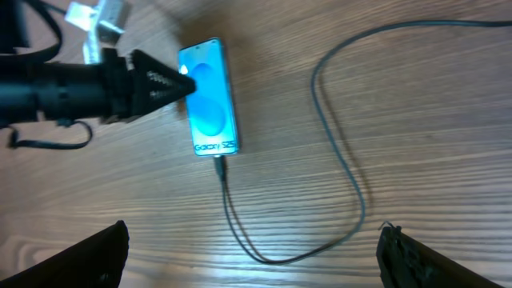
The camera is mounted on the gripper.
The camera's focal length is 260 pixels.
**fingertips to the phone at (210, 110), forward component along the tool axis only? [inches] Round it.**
Roughly 10 in.

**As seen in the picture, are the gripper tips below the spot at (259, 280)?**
No.

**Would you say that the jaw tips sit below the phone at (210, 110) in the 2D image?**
Yes.

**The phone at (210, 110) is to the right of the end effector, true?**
No.

